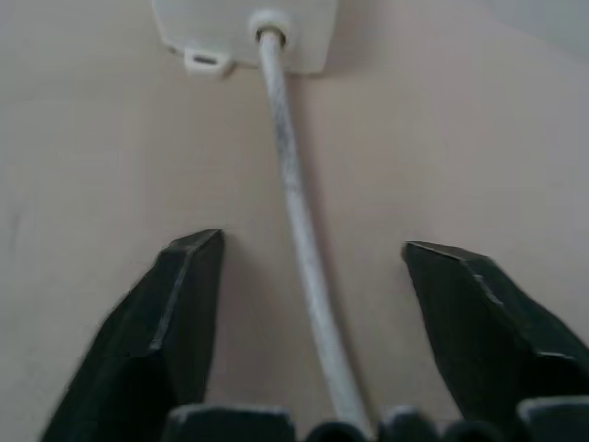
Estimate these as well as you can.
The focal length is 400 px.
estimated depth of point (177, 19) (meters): 0.123
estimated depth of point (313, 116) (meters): 0.134
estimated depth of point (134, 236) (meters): 0.112
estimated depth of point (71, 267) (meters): 0.106
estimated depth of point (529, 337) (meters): 0.062
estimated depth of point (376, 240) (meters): 0.119
